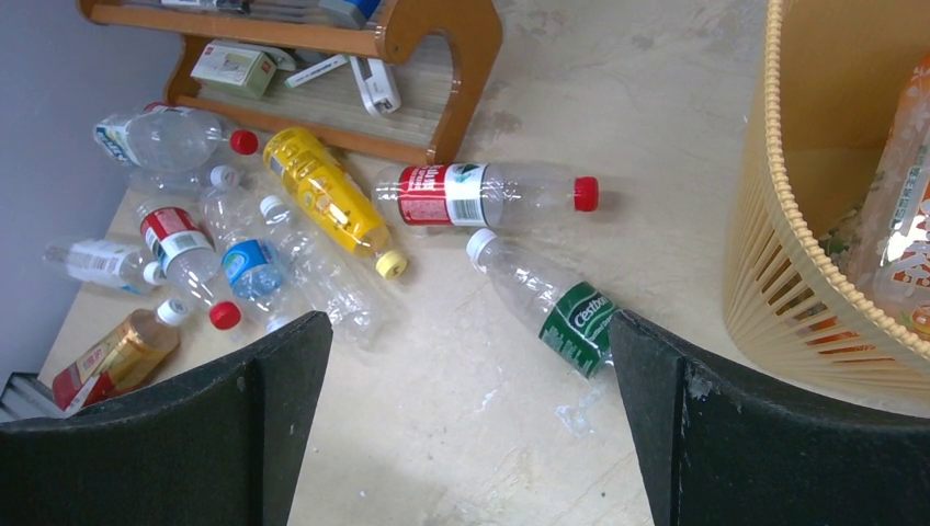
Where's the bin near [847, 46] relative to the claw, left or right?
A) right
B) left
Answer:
A
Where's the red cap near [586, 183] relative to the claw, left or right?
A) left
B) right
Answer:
B
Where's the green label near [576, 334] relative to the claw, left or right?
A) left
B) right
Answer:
B
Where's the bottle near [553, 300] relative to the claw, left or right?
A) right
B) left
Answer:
A
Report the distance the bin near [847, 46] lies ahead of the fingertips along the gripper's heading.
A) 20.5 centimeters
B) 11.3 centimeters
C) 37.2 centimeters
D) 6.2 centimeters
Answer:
A
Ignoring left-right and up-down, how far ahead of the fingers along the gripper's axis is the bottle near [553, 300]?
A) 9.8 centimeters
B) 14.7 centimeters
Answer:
B
